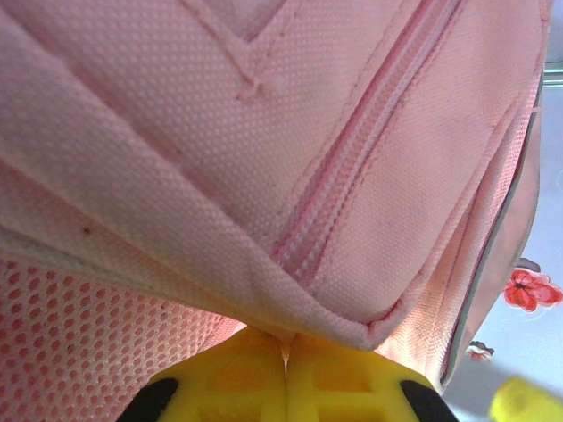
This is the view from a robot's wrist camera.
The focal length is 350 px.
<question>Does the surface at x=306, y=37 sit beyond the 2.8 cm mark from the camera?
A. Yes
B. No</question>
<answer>A</answer>
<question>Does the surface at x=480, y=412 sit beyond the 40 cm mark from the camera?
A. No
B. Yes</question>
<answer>B</answer>
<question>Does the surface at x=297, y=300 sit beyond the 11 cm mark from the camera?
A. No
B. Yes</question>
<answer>A</answer>
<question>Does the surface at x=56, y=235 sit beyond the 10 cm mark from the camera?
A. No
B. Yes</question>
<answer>A</answer>
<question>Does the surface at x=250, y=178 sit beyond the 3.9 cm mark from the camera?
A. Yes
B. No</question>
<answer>A</answer>
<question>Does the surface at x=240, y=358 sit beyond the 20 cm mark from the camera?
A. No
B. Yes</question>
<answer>A</answer>
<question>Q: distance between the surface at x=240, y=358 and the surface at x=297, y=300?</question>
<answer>1.8 cm</answer>
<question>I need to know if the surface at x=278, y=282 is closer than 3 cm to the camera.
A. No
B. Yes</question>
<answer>A</answer>
